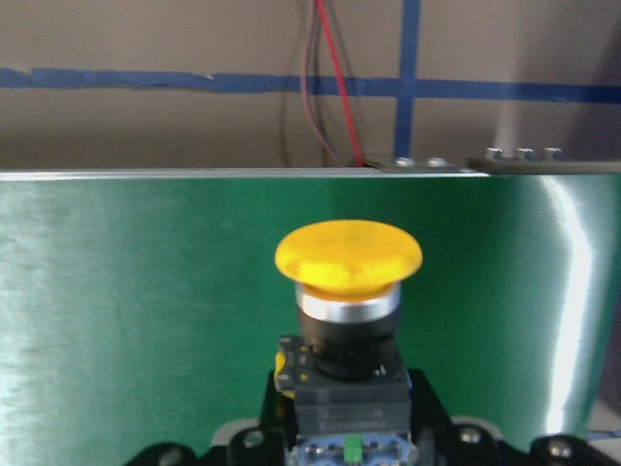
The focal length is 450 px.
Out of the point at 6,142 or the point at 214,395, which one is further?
the point at 6,142

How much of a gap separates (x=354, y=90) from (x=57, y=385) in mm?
204

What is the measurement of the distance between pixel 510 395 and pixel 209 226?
0.557ft

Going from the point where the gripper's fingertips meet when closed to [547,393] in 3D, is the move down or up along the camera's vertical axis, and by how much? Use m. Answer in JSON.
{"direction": "down", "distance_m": 0.024}

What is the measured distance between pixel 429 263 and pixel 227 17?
0.16 metres

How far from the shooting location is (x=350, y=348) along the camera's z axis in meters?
0.14

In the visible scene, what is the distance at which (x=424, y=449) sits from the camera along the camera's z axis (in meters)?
0.13

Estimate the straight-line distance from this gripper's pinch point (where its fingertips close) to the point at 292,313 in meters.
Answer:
0.05

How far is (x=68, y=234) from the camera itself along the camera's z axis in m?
0.18

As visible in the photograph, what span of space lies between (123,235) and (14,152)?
102 millimetres

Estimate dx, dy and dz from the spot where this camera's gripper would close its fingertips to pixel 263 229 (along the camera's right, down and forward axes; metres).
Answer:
(-0.033, -0.059, 0.031)

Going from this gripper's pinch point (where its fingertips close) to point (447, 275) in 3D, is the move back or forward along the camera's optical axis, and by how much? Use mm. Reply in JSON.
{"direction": "forward", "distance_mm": 46}

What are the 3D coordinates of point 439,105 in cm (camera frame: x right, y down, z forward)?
(7.2, -7.3, 25.6)

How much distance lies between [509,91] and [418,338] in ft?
0.50

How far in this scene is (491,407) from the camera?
22.6cm

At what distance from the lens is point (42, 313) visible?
0.615 ft

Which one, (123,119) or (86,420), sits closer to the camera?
(86,420)

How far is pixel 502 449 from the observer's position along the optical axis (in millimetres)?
110

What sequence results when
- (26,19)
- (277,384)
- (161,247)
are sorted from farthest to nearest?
(26,19)
(161,247)
(277,384)

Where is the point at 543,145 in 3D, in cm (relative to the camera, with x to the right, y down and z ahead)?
(13.9, -5.3, 27.0)

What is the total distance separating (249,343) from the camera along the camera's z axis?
0.20m

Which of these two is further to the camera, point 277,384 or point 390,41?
point 390,41

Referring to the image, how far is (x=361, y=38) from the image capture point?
0.794ft

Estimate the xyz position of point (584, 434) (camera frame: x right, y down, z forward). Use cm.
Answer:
(14.8, 10.9, 24.3)

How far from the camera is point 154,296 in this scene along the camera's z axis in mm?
192

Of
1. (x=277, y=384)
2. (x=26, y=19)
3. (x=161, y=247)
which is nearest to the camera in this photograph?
(x=277, y=384)

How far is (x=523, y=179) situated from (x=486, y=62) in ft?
0.30
